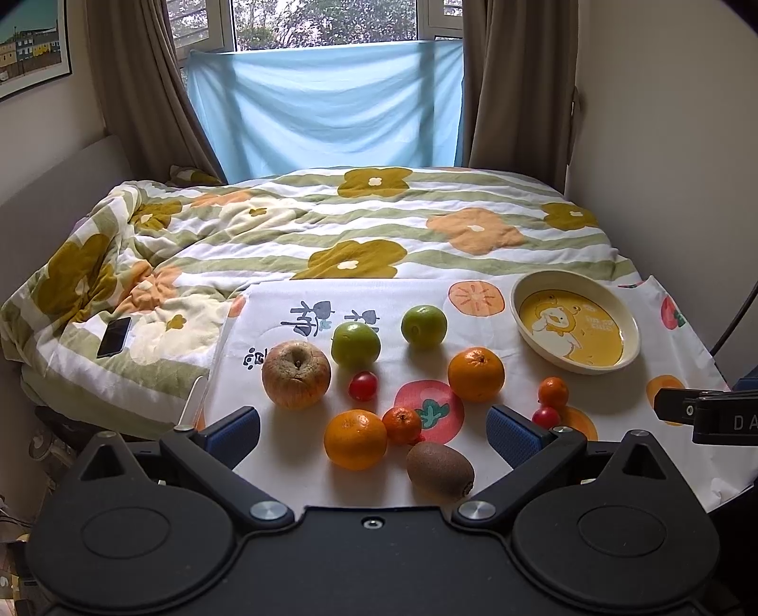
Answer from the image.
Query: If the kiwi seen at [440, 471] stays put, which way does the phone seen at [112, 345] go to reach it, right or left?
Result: right
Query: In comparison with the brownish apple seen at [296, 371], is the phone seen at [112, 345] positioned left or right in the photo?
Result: left
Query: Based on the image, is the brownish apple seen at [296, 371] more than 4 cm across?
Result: yes
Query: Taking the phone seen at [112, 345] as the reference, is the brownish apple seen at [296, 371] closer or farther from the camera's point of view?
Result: closer
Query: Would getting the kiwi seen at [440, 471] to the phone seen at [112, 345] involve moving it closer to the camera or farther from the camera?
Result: farther
